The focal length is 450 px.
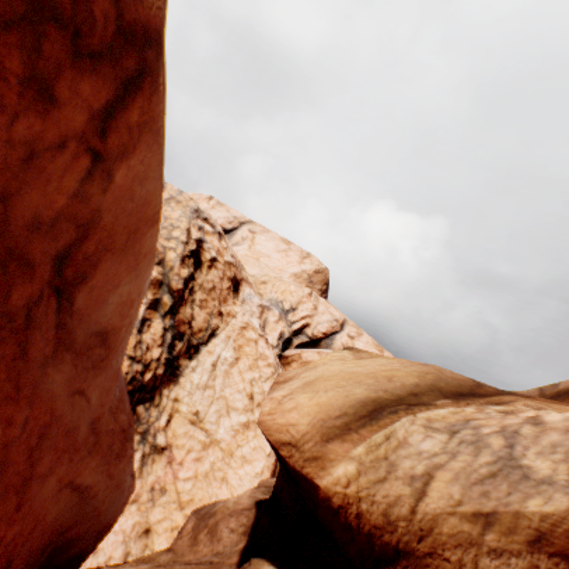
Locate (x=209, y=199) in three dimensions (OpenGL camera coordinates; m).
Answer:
(-12.83, 14.25, -77.85)

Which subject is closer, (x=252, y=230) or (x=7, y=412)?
(x=7, y=412)

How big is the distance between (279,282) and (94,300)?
35.2 m

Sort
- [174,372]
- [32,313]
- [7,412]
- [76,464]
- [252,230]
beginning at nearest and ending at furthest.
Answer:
[7,412]
[32,313]
[76,464]
[174,372]
[252,230]

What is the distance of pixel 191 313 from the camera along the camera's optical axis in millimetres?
29175

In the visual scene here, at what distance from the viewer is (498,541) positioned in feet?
11.4

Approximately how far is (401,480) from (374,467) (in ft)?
0.79

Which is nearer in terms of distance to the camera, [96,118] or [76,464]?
[96,118]

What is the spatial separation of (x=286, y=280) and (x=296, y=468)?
124 feet

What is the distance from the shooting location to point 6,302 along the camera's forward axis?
3992mm

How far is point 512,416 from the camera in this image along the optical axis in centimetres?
430

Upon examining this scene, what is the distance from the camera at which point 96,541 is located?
24.7ft

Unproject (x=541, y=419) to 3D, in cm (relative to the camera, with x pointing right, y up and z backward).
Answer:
(223, -119, -383)

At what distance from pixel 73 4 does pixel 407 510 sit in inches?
197

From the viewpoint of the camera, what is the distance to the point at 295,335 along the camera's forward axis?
38335 millimetres

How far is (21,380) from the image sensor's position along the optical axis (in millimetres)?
4256

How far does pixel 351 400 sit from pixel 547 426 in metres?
1.76

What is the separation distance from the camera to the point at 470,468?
369 cm

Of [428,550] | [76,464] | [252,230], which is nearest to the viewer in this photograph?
[428,550]

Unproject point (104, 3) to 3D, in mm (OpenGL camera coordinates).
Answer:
(-1583, 2455, -4096)

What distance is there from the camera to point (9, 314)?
4.03m

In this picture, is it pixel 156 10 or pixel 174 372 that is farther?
pixel 174 372

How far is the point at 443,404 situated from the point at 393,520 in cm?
151
